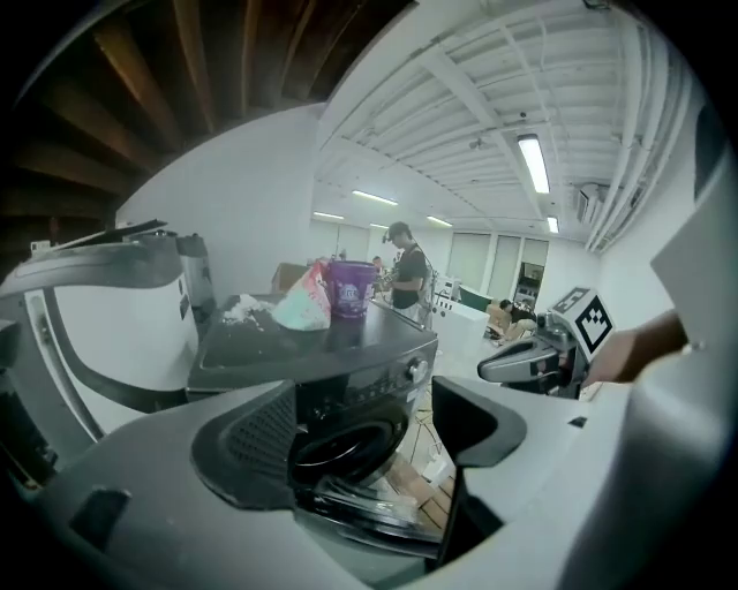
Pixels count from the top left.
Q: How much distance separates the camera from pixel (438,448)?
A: Roughly 40.2 inches.
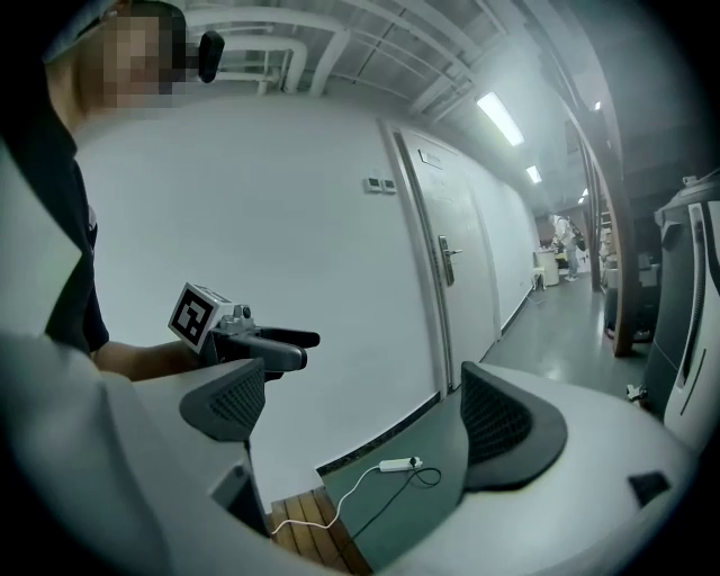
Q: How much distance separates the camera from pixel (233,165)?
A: Roughly 22.2 inches.
